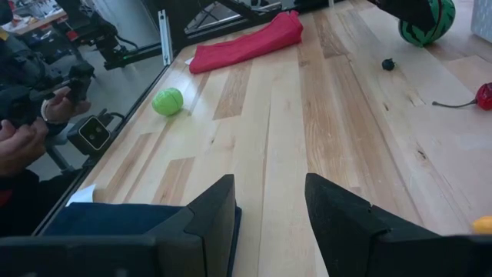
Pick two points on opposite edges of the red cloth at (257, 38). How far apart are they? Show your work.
True size ≈ 23.9 cm
Edge pixels: (192, 61), (300, 23)
Size in pixels = √((300 - 192)² + (61 - 23)²) = 114 px
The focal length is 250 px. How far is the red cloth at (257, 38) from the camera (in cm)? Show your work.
Distance = focal length · true size / size in pixels = 250 · 23.9 / 114 = 52.4 cm
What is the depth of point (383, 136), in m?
0.25
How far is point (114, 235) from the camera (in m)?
0.24
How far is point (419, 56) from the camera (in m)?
0.33
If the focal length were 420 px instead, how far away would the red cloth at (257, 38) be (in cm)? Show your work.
Distance = focal length · true size / size in pixels = 420 · 23.9 / 114 = 88.1 cm
